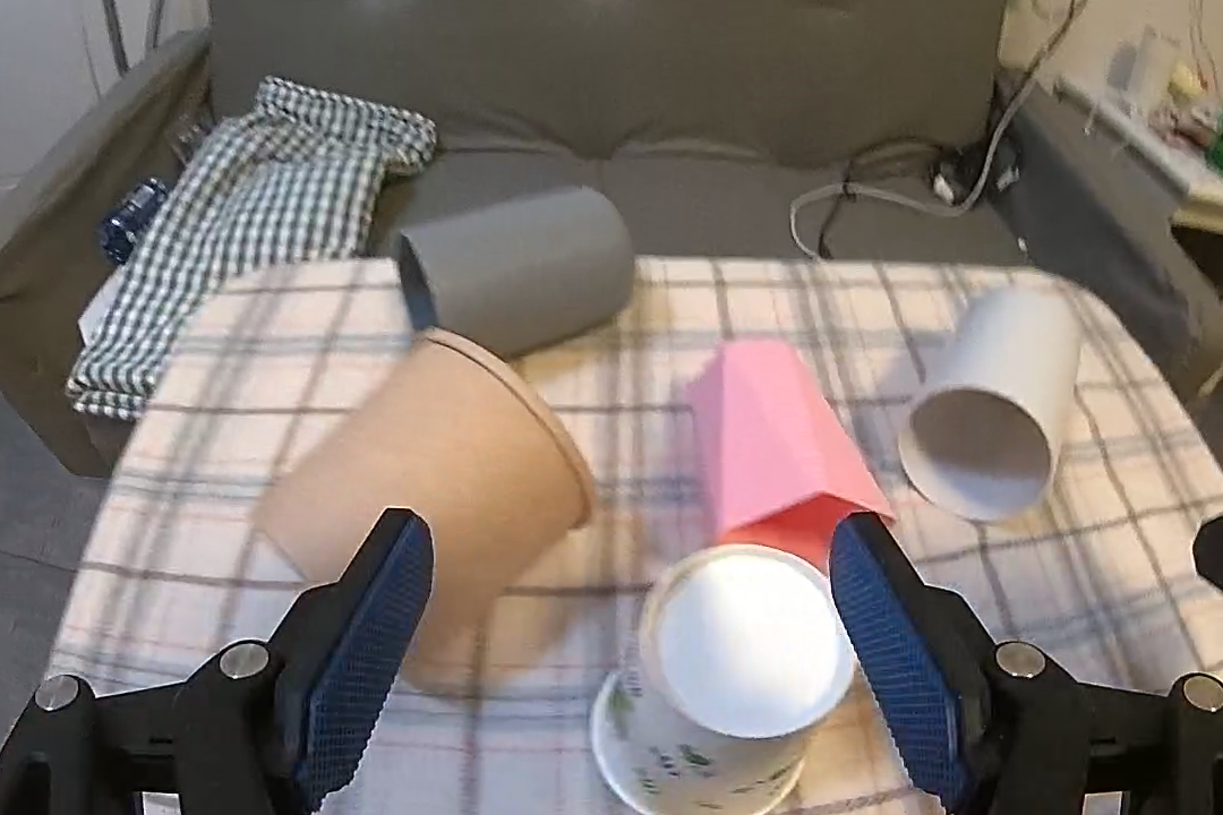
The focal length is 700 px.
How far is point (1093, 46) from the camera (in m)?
0.967
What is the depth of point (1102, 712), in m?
0.062
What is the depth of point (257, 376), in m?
0.311
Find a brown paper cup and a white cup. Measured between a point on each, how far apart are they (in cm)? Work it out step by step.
Brown paper cup: at (456, 443), depth: about 19.6 cm
White cup: at (740, 657), depth: about 15.1 cm
Offset across the image: about 8.8 cm
Depth offset = 19.6 - 15.1 = 4.5 cm
Distance = sqrt(offset across the image^2 + depth offset^2) = sqrt(8.8^2 + 4.5^2) = 9.9 cm
